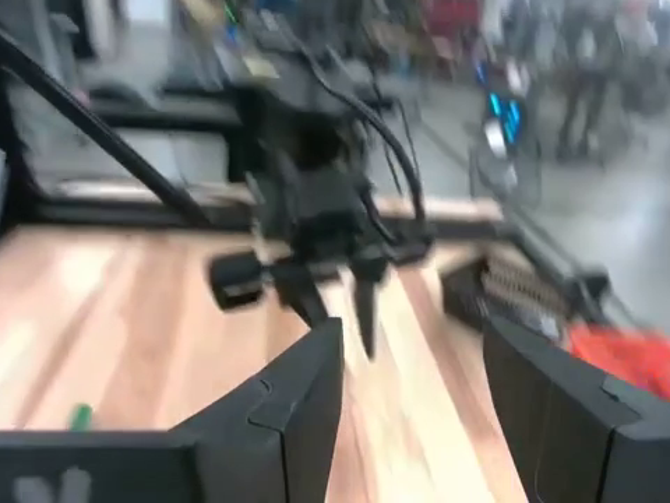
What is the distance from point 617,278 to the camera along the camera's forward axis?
2.539 m

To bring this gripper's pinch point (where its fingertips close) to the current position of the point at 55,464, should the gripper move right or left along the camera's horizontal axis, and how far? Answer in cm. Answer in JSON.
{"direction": "left", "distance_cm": 4.2}

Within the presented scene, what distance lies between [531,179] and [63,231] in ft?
11.059

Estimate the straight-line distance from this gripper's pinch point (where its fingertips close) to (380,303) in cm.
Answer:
45.4

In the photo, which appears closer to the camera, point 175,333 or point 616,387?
point 616,387

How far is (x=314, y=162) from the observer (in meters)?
0.361

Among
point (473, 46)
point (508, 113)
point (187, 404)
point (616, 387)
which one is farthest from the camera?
point (473, 46)

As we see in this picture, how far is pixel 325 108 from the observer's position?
1.092 ft

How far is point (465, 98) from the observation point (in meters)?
4.509

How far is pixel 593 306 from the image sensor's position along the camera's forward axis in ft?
1.675

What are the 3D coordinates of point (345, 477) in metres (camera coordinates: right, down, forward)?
(0.009, 0.174, 0.347)

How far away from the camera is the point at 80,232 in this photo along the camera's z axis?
0.629 meters

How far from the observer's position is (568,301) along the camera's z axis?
1.722 feet

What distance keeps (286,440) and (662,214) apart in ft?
14.609

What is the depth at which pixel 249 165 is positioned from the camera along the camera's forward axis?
108.0cm

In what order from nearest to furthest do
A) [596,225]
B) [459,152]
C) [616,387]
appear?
[616,387] → [596,225] → [459,152]

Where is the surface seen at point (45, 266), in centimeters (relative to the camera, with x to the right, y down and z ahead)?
(-33.7, 1.7, 55.3)

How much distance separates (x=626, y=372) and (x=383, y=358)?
0.858ft

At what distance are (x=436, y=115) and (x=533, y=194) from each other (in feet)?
4.573

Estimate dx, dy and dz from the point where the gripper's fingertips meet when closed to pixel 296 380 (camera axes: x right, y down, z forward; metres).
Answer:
(-0.025, 0.002, -0.034)

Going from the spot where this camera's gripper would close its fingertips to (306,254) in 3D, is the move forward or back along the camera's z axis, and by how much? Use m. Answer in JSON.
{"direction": "forward", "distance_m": 0.247}

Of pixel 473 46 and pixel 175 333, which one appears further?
pixel 473 46

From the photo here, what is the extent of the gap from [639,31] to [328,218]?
5049 millimetres

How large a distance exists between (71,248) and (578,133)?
15.686 feet

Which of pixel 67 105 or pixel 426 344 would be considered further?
pixel 67 105

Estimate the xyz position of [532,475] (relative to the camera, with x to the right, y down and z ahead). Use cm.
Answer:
(3.6, 4.0, 7.8)

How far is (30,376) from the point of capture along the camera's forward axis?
40.6cm
